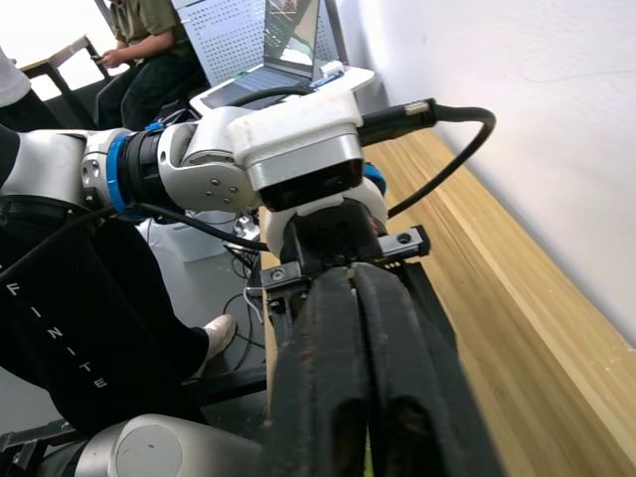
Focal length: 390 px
Please tell me the depth of point (x=361, y=241) as seen from the camera.
Answer: Its depth is about 17.1cm.
Please tell me the depth of point (x=157, y=207) as seen from the camera.
Answer: Its depth is about 26.2cm.
Please tell me the depth of point (x=289, y=15) as seen from the camera.
Answer: Its depth is about 104.4cm.
Please tell me the depth of point (x=455, y=287) as seen from the camera.
Answer: Its depth is about 38.9cm.
